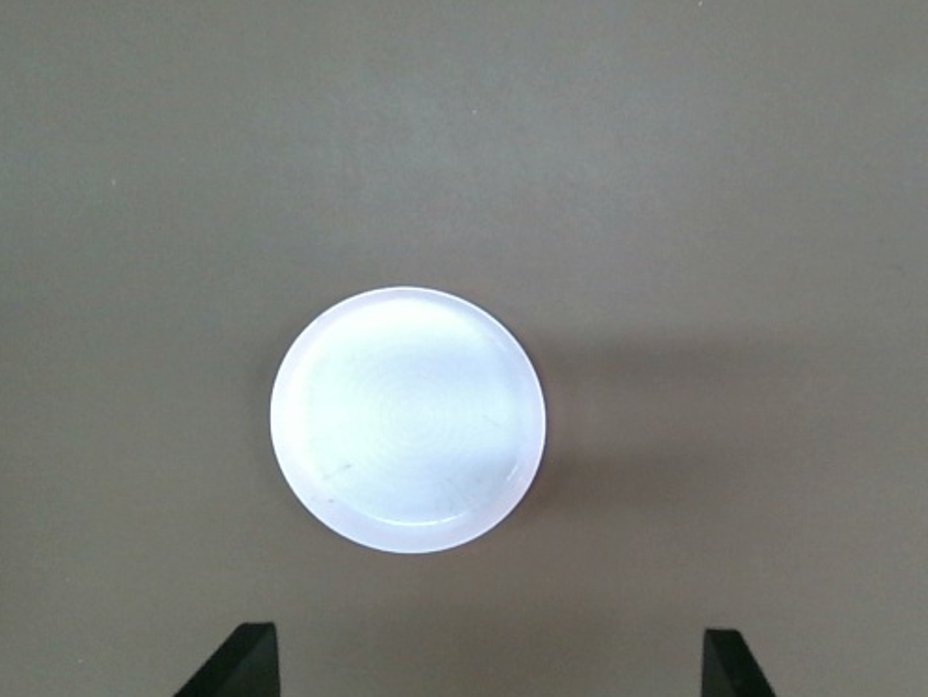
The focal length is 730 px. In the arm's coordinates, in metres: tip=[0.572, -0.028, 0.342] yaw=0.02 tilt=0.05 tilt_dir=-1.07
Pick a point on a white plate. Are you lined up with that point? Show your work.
White plate: at (409, 398)
Where the gripper would land: (511, 388)
Gap right in the image ≈ -0.071 m
Gap up in the image ≈ -0.007 m
Image right, in the arm's axes = (cos(yaw), sin(yaw)) = (cos(0.02), sin(0.02)) = (1.000, 0.020)
Image up, in the arm's axes = (-sin(yaw), cos(yaw)) = (-0.020, 1.000)
Move = gap right × image right + gap up × image up = -0.071 × (1.000, 0.020) + (-0.007) × (-0.020, 1.000) = (-0.071, -0.008) m
Target = tip + move = (0.572, -0.028) + (-0.071, -0.008) = (0.501, -0.036) m
Length of the move = √((-0.071)² + (-0.008)²) = 0.071 m
Lined up (within 0.02 m)? 0.071 ≥ 0.02, so no
